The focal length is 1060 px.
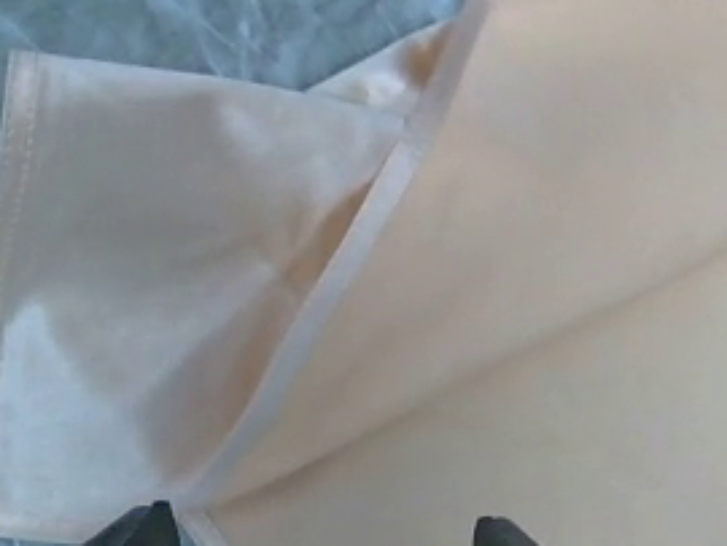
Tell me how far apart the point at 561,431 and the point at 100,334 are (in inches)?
5.36

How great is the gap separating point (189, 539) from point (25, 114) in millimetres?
123

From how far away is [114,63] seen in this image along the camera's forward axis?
0.296m

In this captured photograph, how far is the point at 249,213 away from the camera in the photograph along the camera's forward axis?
299mm

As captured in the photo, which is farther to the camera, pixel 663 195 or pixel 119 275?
pixel 663 195

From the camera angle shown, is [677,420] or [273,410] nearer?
[273,410]

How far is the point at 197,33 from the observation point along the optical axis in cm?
30.2

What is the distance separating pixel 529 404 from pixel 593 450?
0.025 metres

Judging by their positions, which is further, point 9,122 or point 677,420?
point 677,420

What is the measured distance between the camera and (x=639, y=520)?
314 mm

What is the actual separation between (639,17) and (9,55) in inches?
7.24

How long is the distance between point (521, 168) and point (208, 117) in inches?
3.62

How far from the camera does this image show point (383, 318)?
0.997 ft

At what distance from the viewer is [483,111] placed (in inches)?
12.49

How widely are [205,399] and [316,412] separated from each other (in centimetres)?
3.1

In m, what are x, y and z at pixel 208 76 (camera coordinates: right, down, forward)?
(-0.043, -0.053, 0.301)

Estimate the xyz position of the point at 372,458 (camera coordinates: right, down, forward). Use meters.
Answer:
(0.003, 0.053, 0.299)

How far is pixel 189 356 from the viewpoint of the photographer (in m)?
0.291

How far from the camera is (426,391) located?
304mm

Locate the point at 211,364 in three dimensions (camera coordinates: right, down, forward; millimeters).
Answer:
(-42, 26, 292)

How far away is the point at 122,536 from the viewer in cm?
12.9
